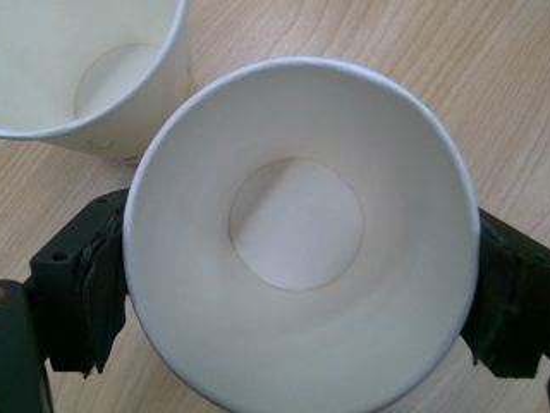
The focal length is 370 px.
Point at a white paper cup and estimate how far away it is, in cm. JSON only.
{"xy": [301, 228], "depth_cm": 13.4}
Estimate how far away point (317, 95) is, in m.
0.087
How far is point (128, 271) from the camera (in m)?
0.077
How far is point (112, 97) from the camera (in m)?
0.165
